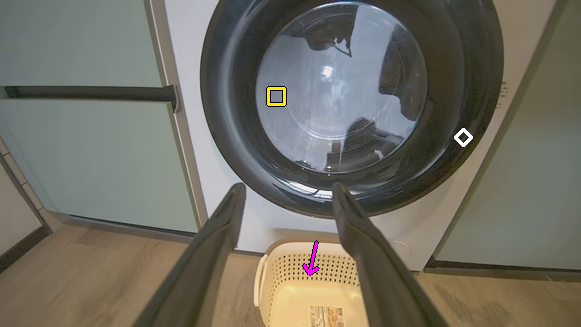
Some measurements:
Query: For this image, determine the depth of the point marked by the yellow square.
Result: 43.2 cm
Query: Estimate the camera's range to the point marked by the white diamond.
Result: 36.3 cm
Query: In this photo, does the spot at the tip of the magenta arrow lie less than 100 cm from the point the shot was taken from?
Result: yep
